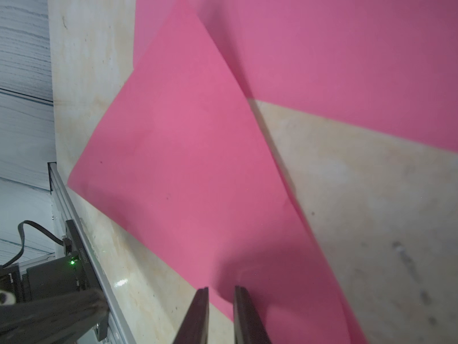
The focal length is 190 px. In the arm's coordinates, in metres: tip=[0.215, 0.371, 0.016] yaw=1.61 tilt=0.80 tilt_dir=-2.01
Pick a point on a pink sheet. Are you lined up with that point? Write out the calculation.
Pink sheet: pixel (391, 67)
Going straight down, the gripper lands at: (226, 290)
Gap right in the image ≈ 0.055 m
Gap up in the image ≈ 0.084 m
Image right, in the arm's axes = (cos(yaw), sin(yaw)) = (cos(1.61), sin(1.61)) = (-0.039, 0.999)
Image up, in the arm's axes = (-sin(yaw), cos(yaw)) = (-0.999, -0.039)
Move = gap right · image right + gap up · image up = 0.055 · (-0.039, 0.999) + 0.084 · (-0.999, -0.039) = (-0.086, 0.052) m
New position = tip + move = (0.215, 0.371) + (-0.086, 0.052) = (0.129, 0.423) m
Length of the move = √((-0.086)² + 0.052²) = 0.100 m
Lined up (within 0.02 m)? 0.100 ≥ 0.02, so no
